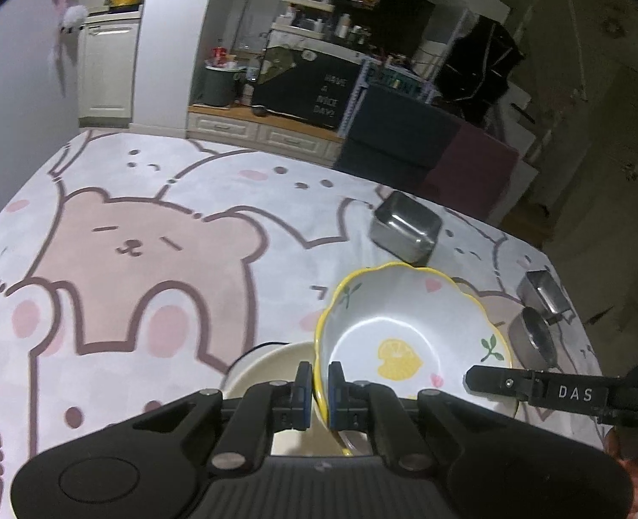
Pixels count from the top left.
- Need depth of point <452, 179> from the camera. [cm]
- 201 cm.
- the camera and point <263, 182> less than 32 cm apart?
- No.
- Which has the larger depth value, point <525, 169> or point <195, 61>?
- Point <525, 169>.
